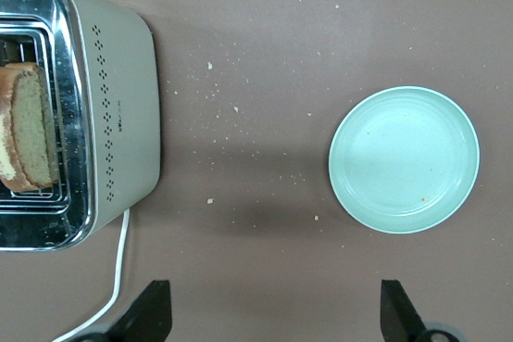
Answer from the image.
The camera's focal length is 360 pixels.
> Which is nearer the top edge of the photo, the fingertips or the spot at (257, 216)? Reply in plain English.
The spot at (257, 216) is closer to the top edge than the fingertips.
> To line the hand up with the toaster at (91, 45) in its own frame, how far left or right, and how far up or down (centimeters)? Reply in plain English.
The in-plane displacement from the gripper axis to the toaster at (91, 45) amounts to 17.3cm left and 14.2cm up.
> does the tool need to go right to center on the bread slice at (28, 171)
no
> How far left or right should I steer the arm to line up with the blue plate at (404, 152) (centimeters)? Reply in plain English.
To line the gripper up with the blue plate at (404, 152), it needs to move 15.2cm right.
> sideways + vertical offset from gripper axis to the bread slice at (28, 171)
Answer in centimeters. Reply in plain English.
The alignment correction needed for the bread slice at (28, 171) in the tool frame is 20.2cm left and 3.8cm up.
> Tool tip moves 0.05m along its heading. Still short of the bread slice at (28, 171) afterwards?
yes
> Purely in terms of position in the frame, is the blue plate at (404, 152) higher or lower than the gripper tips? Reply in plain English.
The blue plate at (404, 152) is higher in the frame.
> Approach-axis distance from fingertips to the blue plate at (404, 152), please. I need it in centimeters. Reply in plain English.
Along the tool axis, the blue plate at (404, 152) sits beyond the tool tip by 32.8cm.
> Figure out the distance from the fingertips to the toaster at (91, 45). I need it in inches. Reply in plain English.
From the fingertips, the distance to the toaster at (91, 45) comes to 10.8in.
